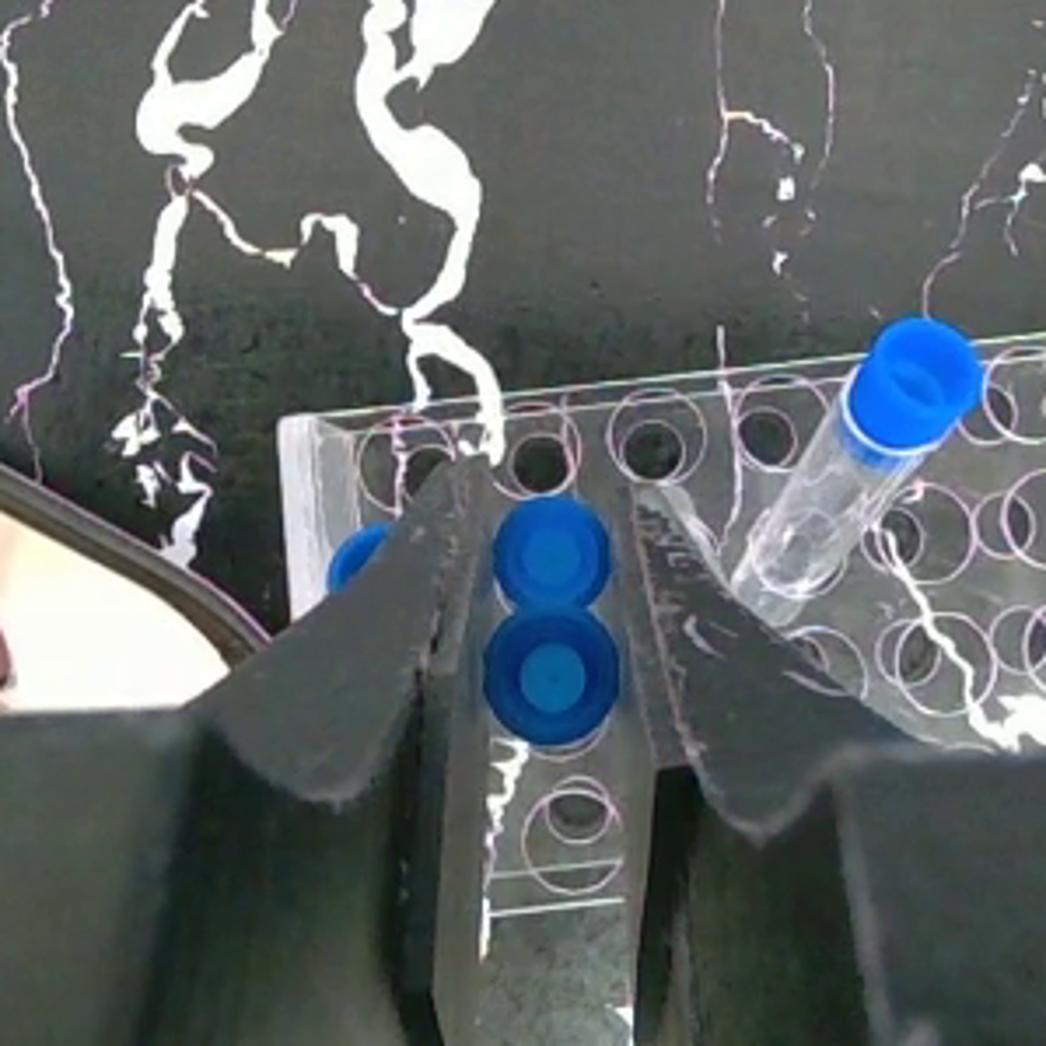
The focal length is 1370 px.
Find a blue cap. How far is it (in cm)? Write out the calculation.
Position in the image: (550, 550)
Edge pixels: (495, 552), (610, 552)
Span in pixels = 610 - 495 = 115 px
Physical span: about 1.1 cm
Distance = focal length * physical span / span in pixels = 1370 * 1.1 / 115 = 13.1 cm
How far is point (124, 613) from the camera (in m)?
0.219
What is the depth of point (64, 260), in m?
0.245
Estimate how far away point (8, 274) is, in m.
0.244
